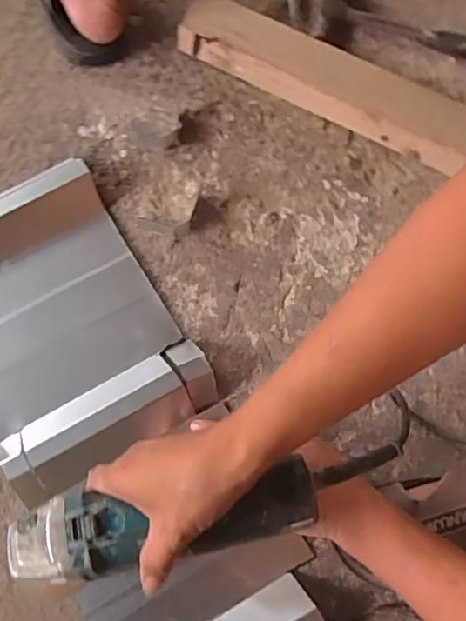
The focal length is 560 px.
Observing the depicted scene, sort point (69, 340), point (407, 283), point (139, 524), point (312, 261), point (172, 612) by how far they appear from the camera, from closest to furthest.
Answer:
point (407, 283)
point (139, 524)
point (172, 612)
point (69, 340)
point (312, 261)

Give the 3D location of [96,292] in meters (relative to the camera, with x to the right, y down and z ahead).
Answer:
(-0.147, -0.018, 0.598)

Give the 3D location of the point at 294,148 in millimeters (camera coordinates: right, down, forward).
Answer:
(68, -184, 688)

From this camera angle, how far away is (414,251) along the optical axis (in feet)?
1.136

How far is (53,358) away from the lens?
57.0 centimetres

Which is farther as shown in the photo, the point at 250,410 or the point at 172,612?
the point at 172,612

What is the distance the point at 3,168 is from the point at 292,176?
327mm

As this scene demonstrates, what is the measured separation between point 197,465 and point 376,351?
0.435ft

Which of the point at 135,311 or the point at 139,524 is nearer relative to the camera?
the point at 139,524

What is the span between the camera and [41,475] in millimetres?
500

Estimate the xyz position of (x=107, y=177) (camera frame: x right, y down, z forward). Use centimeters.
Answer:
(-14.4, -14.9, 65.0)

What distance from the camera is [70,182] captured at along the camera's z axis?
0.602 metres

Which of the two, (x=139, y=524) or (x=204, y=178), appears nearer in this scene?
(x=139, y=524)

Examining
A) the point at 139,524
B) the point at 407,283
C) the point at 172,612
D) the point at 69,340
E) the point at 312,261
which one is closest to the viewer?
the point at 407,283

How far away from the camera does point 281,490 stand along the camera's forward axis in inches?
15.68

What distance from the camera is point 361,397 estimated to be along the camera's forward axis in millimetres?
353

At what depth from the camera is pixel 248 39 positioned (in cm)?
67.2

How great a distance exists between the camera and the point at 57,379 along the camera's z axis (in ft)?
1.848

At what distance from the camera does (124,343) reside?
57.9 centimetres

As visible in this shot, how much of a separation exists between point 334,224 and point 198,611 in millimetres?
431

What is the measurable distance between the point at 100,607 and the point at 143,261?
0.355m

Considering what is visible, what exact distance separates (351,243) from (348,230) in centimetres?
1.5

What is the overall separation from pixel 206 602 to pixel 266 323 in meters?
0.288
